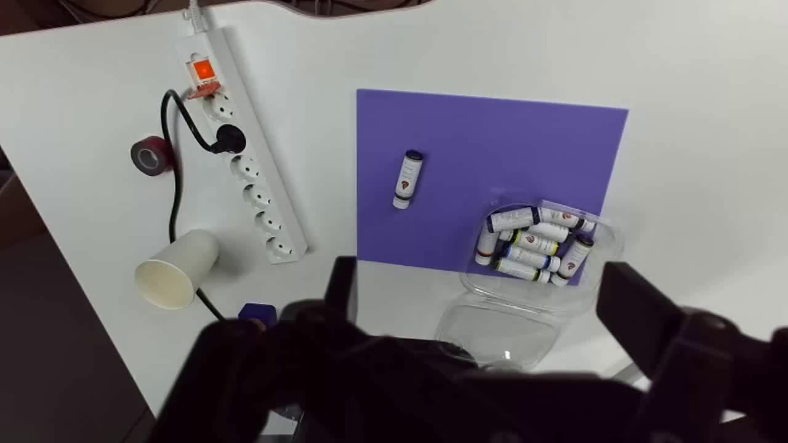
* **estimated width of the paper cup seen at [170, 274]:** 3.1 in
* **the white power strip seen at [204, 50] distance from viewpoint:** 21.0 in
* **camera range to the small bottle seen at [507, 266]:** 24.8 in
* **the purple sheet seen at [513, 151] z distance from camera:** 22.6 in
